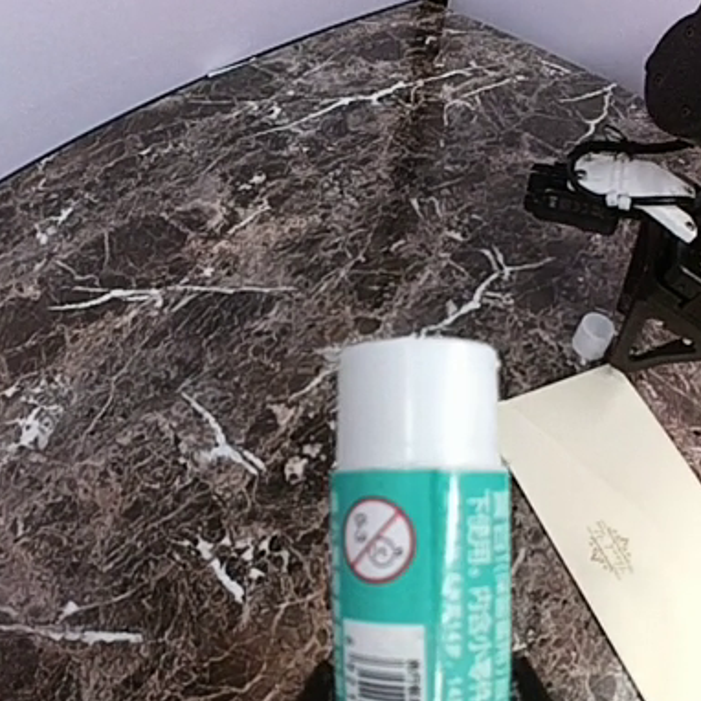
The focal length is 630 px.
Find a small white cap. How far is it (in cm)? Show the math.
Position in the image: (417, 399)
Edge pixels: (338, 403), (496, 403)
Apparent size = 496 - 338 = 158 px
True size ~ 2.0 cm
Depth = focal length * true size / apparent size = 630 * 2.0 / 158 = 8.0 cm
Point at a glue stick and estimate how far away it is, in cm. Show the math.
Position in the image: (421, 483)
Edge pixels: (333, 562), (509, 560)
Apparent size = sqrt((509 - 333)**2 + (562 - 560)**2) = 176 px
True size ~ 2.1 cm
Depth = focal length * true size / apparent size = 630 * 2.1 / 176 = 7.5 cm
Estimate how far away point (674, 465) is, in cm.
36.3
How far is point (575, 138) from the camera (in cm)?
58.9
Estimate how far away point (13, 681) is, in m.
0.236
